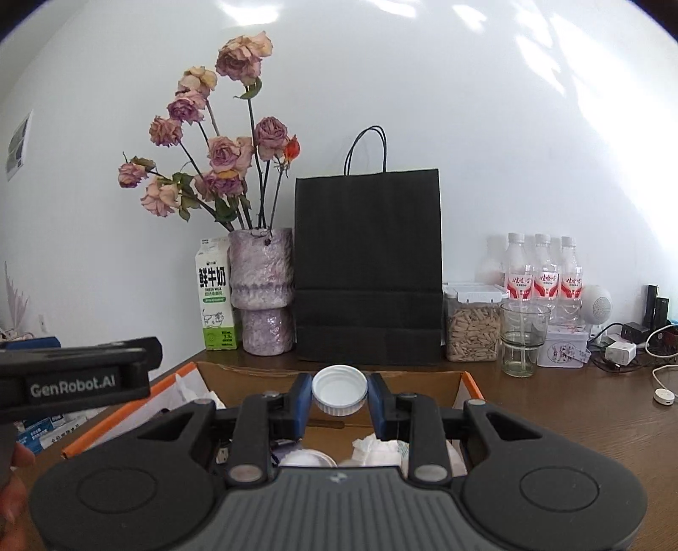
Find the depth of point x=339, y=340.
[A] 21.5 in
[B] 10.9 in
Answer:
A
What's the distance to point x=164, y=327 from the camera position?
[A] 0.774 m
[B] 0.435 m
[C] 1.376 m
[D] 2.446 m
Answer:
A
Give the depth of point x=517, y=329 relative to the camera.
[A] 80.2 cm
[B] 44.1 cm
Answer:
B
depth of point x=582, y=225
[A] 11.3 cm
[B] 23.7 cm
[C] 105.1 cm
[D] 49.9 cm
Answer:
D
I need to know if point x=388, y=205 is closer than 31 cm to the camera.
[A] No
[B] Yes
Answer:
A
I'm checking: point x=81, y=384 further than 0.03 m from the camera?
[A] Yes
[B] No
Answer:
A
